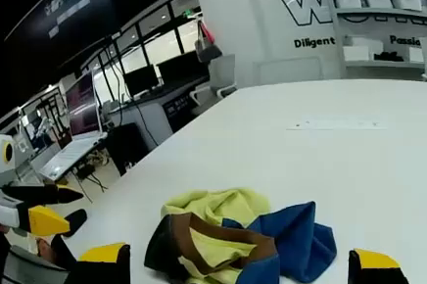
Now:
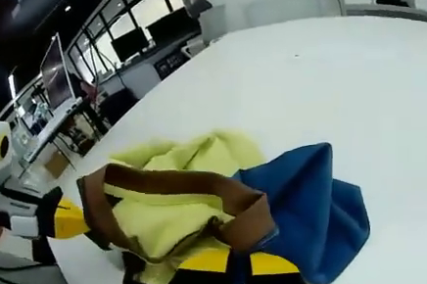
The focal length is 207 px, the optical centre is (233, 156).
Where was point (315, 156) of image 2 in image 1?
[305, 210]
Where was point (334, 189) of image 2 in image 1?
[315, 229]
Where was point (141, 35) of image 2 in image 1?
[152, 73]
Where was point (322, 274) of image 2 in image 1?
[307, 276]
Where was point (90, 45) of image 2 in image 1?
[100, 71]
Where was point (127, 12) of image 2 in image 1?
[140, 45]
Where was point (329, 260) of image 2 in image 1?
[311, 269]
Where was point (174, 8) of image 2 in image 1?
[186, 50]
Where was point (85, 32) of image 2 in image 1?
[98, 58]
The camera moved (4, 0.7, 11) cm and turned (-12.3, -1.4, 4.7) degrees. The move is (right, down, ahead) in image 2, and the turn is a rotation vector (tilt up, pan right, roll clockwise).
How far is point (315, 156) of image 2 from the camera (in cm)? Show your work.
Match in image 1: (305, 210)
Lens distortion: too large to triangulate
Estimated depth ≈ 15.7 cm
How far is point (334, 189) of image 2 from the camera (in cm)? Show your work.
Match in image 1: (315, 229)
Lens distortion: too large to triangulate
Estimated depth ≈ 15.3 cm
